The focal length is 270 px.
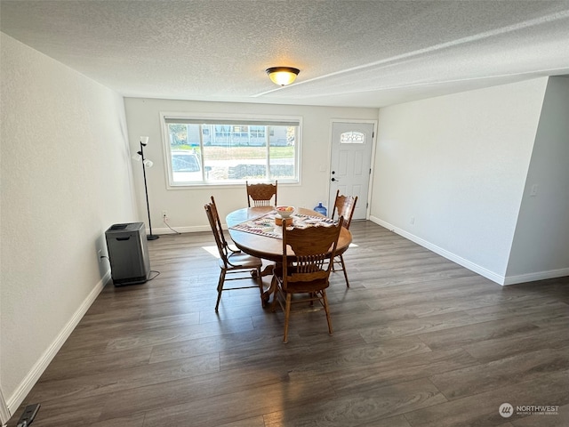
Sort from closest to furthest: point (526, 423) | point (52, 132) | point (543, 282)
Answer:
point (526, 423) → point (52, 132) → point (543, 282)

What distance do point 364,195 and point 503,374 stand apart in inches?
159

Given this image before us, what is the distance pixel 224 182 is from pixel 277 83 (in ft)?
8.78

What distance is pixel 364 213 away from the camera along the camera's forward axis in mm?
5734

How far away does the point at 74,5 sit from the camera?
1271 mm

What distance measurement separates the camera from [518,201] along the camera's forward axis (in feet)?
9.39

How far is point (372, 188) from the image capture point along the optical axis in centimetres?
556

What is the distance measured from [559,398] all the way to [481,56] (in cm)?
235

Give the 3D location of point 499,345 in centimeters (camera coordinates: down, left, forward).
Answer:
(106, -172, 215)

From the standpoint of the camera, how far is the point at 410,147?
4.43 m

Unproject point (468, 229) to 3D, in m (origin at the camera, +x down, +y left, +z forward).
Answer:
(0.20, -2.37, 3.46)

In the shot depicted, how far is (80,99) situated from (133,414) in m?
2.81

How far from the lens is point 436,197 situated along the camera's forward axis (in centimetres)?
395

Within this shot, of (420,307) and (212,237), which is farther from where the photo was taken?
(212,237)

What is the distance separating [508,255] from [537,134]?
1.30m

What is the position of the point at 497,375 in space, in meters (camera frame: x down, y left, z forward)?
(1.13, -1.48, 1.87)

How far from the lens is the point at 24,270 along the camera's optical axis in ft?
5.70

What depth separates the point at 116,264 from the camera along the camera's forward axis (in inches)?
115

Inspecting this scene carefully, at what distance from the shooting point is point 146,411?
1602mm

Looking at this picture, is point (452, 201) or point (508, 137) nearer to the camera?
point (508, 137)

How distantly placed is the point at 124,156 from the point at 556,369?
17.0ft

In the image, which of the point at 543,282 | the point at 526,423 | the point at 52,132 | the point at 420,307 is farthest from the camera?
the point at 543,282

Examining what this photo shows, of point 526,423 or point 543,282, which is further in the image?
point 543,282
